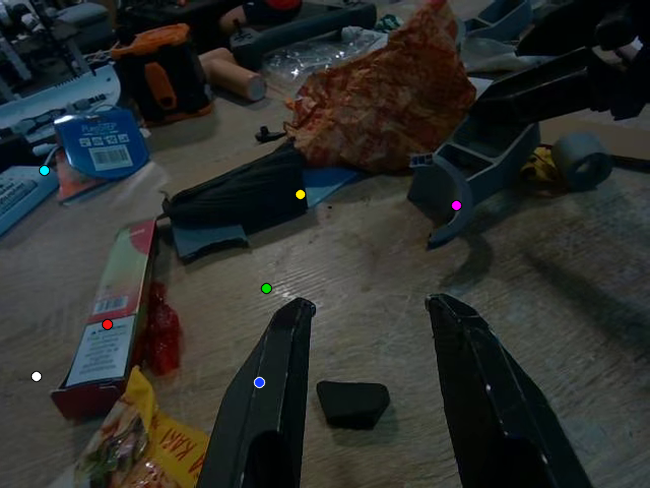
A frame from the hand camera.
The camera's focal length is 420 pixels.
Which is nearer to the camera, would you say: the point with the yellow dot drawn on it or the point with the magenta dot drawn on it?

The point with the magenta dot drawn on it

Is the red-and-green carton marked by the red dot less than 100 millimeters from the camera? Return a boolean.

False

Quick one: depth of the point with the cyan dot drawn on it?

394 millimeters

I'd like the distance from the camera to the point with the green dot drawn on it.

260 millimeters

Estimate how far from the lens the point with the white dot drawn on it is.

243 millimeters

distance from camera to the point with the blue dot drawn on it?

75 millimeters

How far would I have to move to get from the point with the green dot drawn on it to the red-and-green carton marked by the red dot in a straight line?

90 millimeters

